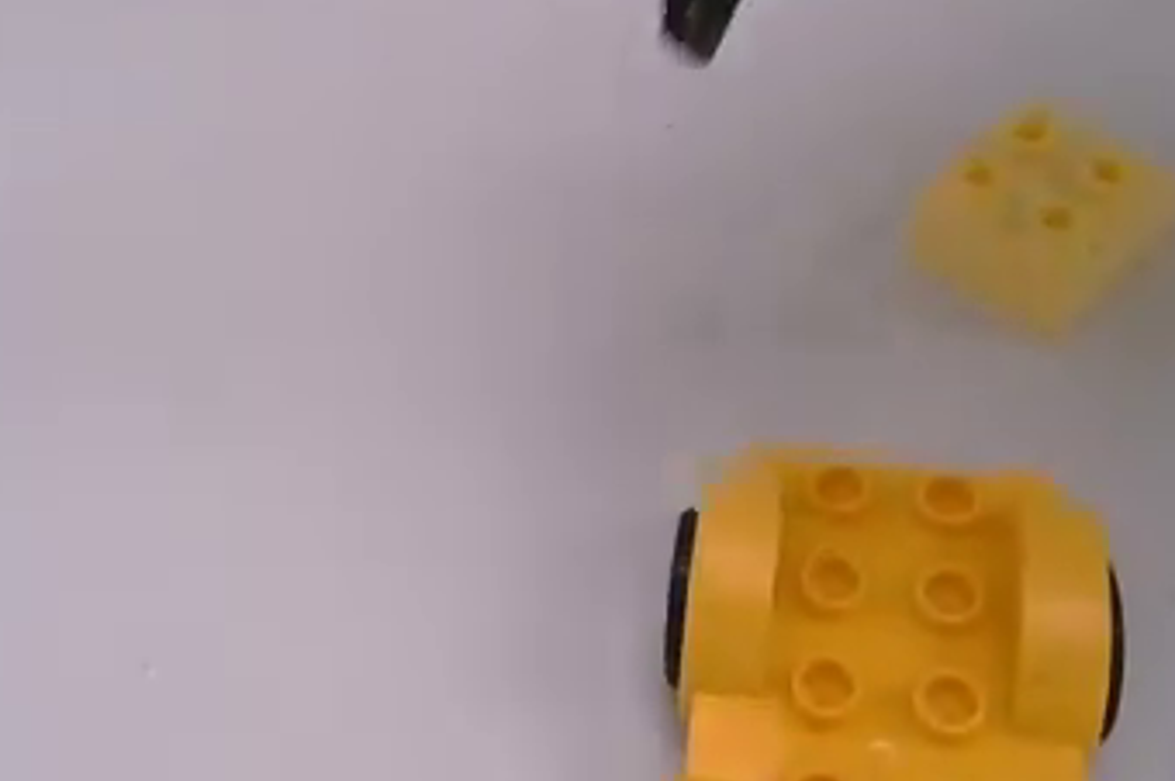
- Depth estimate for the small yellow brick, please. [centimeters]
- about 23.9 cm
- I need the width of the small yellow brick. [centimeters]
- about 3.8 cm
